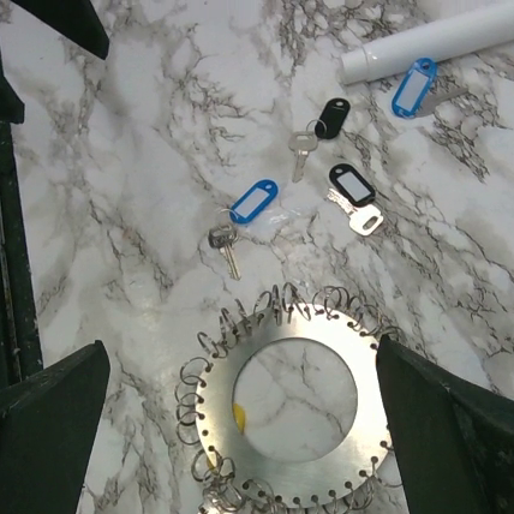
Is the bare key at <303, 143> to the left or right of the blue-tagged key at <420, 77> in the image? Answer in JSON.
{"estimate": "left"}
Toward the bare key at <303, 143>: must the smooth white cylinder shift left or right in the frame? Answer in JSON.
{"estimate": "left"}
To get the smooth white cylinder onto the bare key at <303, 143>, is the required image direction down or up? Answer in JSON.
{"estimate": "down"}
